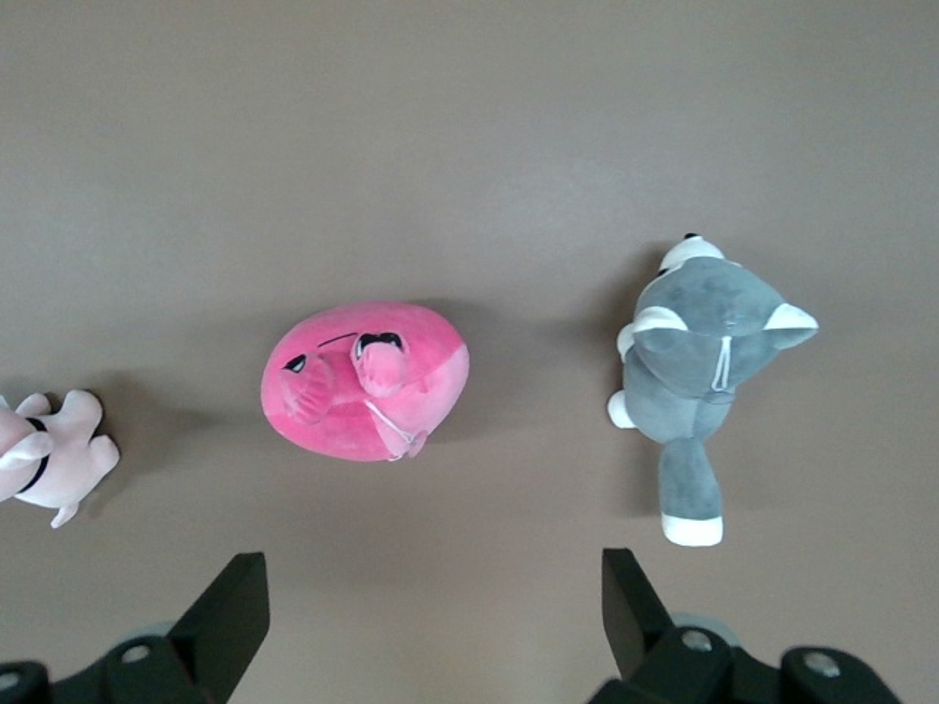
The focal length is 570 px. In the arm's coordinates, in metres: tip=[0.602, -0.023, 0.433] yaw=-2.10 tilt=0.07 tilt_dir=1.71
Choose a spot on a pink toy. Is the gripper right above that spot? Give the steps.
Pink toy: at (367, 382)
Going straight down, the gripper lands at: (481, 345)
Offset right in the image: about -0.077 m
Offset up in the image: about 0.001 m
Image right, in the arm's axes = (cos(yaw), sin(yaw)) = (cos(-2.10), sin(-2.10)) = (-0.505, -0.863)
Image up, in the arm's axes = (-sin(yaw), cos(yaw)) = (0.863, -0.505)
Move = offset right * image right + offset up * image up = -0.077 * (-0.505, -0.863) + 0.001 * (0.863, -0.505) = (0.040, 0.066) m
Goal = tip + move = (0.602, -0.023) + (0.040, 0.066) = (0.642, 0.043) m
Length of the move = sqrt(0.040^2 + 0.066^2) = 0.077 m
Lined up (within 0.02 m)? 0.077 >= 0.02, so no
